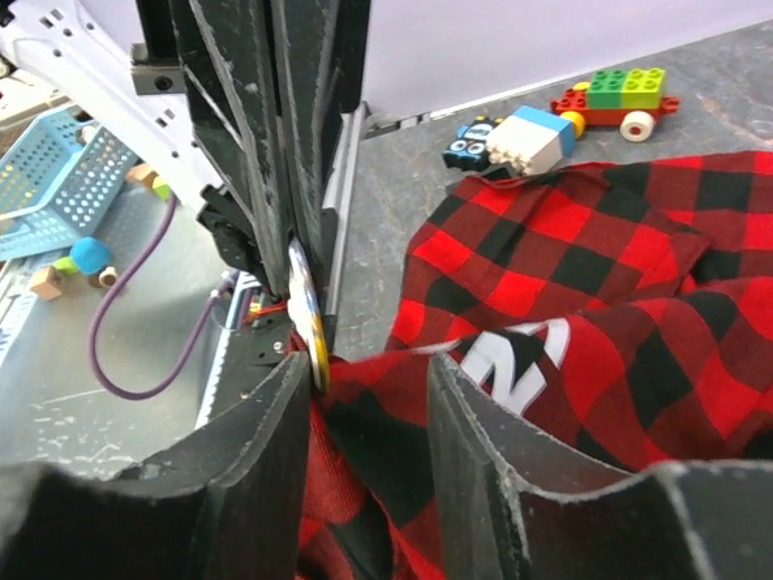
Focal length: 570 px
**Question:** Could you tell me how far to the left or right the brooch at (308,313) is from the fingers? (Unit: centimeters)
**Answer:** Left by 1.6 cm.

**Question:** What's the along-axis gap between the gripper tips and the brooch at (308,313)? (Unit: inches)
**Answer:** 0.3 in.

